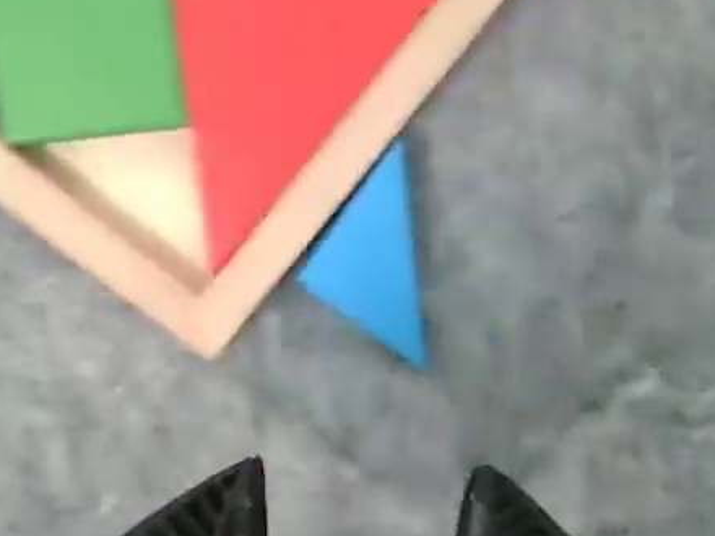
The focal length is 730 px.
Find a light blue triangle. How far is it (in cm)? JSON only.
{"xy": [369, 259], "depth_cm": 15.3}
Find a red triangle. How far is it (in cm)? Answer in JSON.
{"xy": [290, 80], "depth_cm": 14.3}
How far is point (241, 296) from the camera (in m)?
0.15
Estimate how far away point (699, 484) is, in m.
0.18
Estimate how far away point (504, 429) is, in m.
0.17
